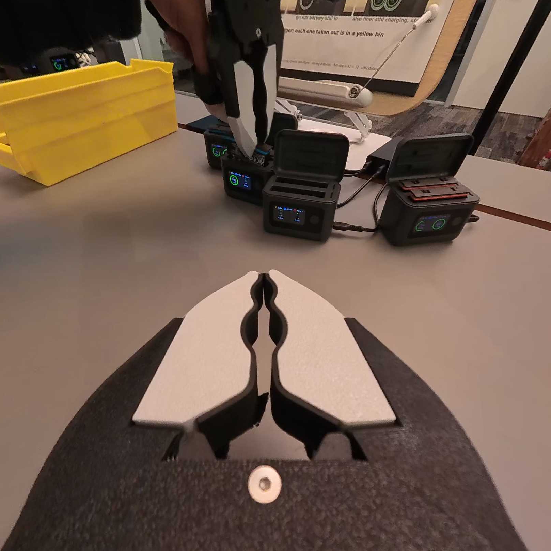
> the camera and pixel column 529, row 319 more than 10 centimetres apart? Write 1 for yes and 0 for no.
1
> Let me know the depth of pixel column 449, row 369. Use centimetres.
I'd say 19.9 centimetres.
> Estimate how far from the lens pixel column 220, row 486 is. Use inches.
Looks like 1.8 inches.
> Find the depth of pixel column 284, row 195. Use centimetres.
27.6 centimetres, roughly.
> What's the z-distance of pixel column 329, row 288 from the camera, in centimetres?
The camera is 25.6 centimetres from pixel column 329, row 288.
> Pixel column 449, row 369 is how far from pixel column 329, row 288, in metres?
It comes to 0.110 metres.
